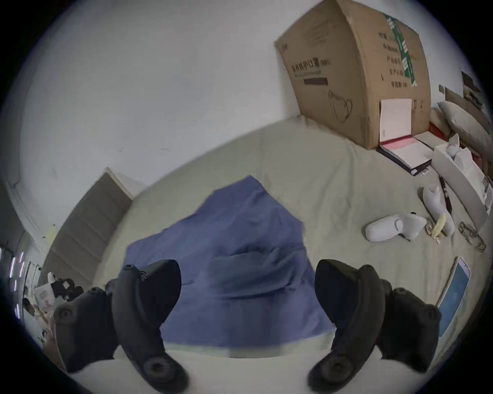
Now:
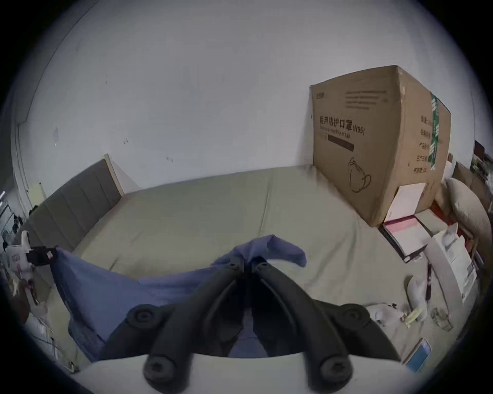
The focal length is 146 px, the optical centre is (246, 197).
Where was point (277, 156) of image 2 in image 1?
[264, 114]
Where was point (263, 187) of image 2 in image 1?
[256, 143]
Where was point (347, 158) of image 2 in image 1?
[326, 93]
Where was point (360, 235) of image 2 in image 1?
[358, 157]
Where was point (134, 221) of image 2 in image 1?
[147, 212]
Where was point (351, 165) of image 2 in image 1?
[331, 97]
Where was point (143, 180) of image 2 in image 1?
[148, 178]
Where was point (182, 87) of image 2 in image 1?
[156, 82]
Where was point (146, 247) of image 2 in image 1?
[161, 226]
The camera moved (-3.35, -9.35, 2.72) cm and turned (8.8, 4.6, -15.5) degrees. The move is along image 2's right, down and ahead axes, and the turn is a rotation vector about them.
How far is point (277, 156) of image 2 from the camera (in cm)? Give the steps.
Match in image 1: (264, 114)
Lens distortion: too large to triangulate
Depth ≈ 85.9 cm
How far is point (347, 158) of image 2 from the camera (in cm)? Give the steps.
Match in image 1: (326, 93)
Lens distortion: too large to triangulate
Depth ≈ 48.4 cm
